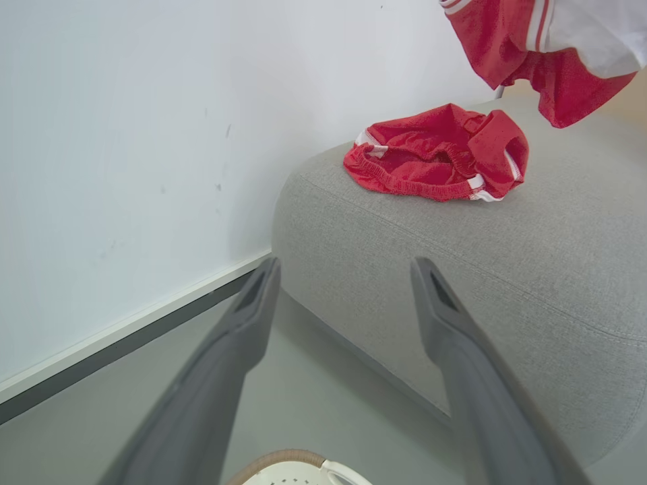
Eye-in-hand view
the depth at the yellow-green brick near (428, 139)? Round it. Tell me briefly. No yellow-green brick in view, so I can't say.
